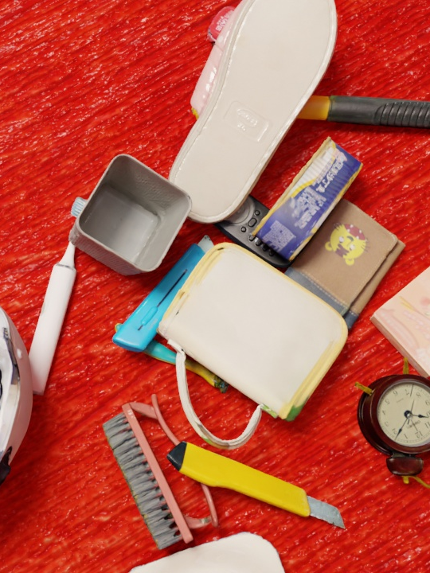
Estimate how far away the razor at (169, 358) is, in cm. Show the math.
Edge pixels: (115, 329), (228, 386)
True size parallel to the image plane ≈ 13.1 cm
Size in pixels = √((228 − 115)² + (386 − 329)²) = 127 px
Focal length ≈ 730 px
Depth = focal length × true size / size in pixels = 730 × 13.1 / 127 = 75.3 cm
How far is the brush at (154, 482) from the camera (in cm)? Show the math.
Edge pixels: (123, 404), (192, 541)
True size parallel to the image plane ≈ 15.0 cm
Size in pixels = √((192 − 123)² + (541 − 404)²) = 153 px
Depth = focal length × true size / size in pixels = 730 × 15.0 / 153 = 71.6 cm
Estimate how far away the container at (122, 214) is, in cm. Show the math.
Edge pixels: (160, 175), (103, 264)
True size parallel to the image plane ≈ 10.8 cm
Size in pixels = √((160 − 103)² + (264 − 175)²) = 106 px
Depth = focal length × true size / size in pixels = 730 × 10.8 / 106 = 74.4 cm
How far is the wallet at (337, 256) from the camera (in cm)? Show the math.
Edge pixels: (378, 222), (319, 297)
True size parallel to the image plane ≈ 9.9 cm
Size in pixels = √((378 − 319)² + (297 − 222)²) = 95 px
Depth = focal length × true size / size in pixels = 730 × 9.9 / 95 = 76.1 cm
